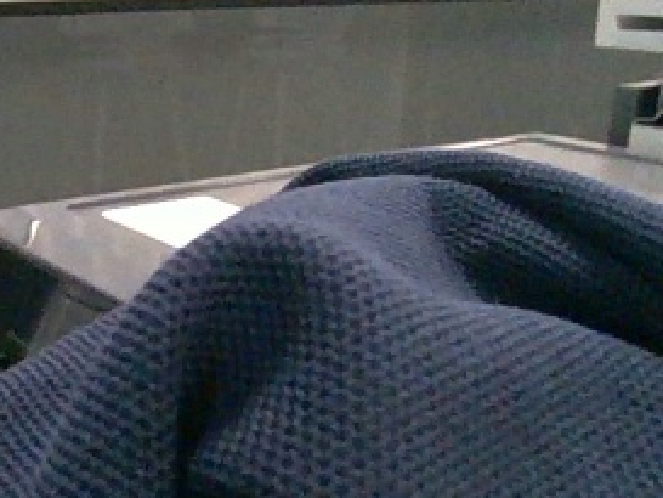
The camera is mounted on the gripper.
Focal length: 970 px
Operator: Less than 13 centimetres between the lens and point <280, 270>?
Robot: Yes
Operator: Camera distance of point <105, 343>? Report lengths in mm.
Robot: 66 millimetres or so.
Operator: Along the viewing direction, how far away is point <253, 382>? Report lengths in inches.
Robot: Depth: 2.6 inches.
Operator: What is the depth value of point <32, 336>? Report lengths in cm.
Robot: It's roughly 43.7 centimetres from the lens.
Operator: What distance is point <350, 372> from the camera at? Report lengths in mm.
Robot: Around 64 millimetres.
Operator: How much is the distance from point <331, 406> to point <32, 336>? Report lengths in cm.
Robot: Approximately 39.9 centimetres.
